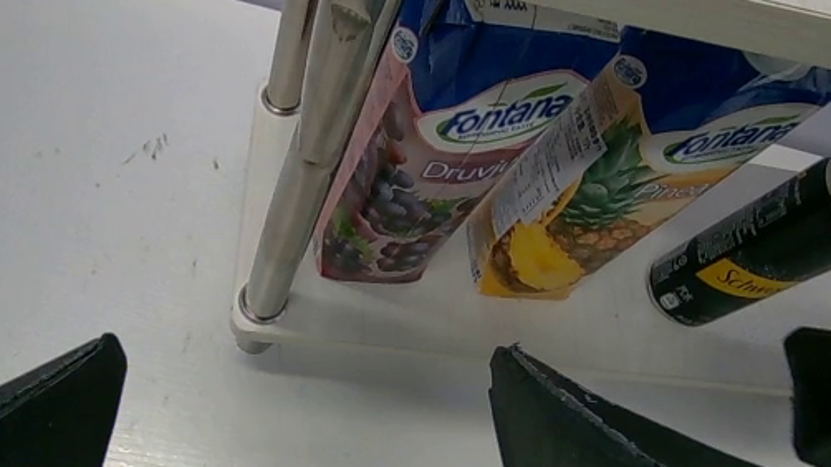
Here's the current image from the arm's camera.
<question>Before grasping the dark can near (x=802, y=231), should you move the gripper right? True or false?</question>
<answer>true</answer>
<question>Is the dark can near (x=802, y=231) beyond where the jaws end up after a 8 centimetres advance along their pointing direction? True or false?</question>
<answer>true</answer>
